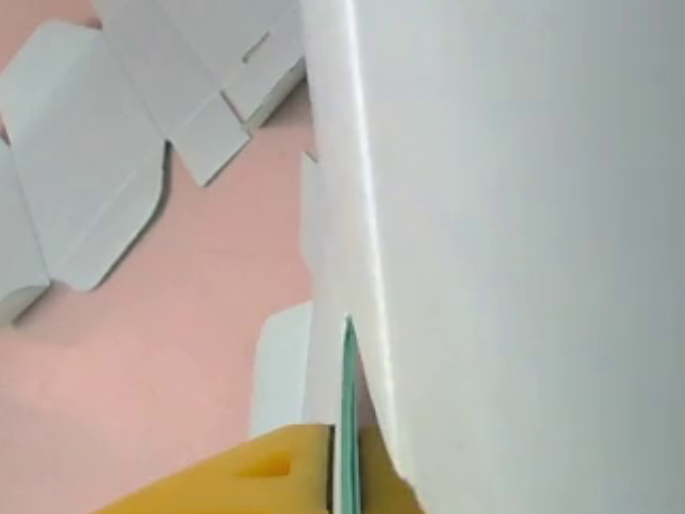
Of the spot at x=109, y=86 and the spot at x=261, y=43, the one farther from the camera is the spot at x=109, y=86.
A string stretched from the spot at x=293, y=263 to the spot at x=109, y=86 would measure 0.216 m.
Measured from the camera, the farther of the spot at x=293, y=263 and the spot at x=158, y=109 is the spot at x=158, y=109.
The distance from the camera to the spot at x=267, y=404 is 0.322 m.
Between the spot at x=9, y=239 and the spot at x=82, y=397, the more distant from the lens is the spot at x=9, y=239.
